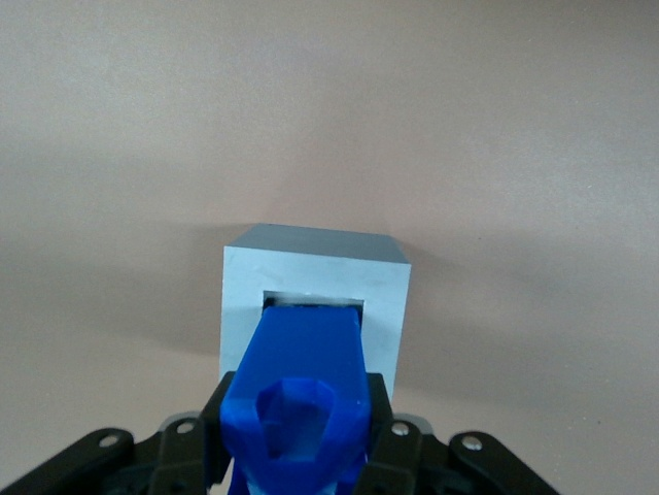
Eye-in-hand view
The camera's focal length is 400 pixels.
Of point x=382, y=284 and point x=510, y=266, point x=510, y=266 is lower.
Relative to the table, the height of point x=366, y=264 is 81 millimeters.
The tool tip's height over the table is 123 millimeters.
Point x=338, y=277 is 81 millimeters above the table.
